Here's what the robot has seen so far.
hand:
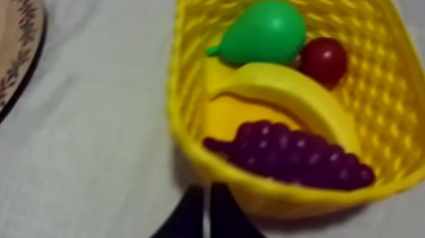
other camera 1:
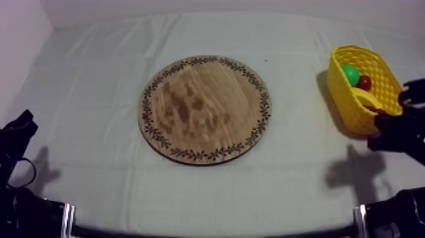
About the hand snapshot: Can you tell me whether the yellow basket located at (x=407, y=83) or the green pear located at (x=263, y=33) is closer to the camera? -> yellow basket
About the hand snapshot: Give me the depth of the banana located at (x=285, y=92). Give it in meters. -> 0.278
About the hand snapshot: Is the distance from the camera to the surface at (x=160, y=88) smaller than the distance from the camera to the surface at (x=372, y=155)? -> no
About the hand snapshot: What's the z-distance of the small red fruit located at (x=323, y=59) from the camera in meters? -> 0.291
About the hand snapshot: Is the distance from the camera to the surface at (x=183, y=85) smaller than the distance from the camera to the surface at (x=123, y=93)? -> yes
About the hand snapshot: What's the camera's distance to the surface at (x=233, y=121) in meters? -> 0.287
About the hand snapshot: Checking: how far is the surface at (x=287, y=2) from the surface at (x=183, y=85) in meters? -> 0.165
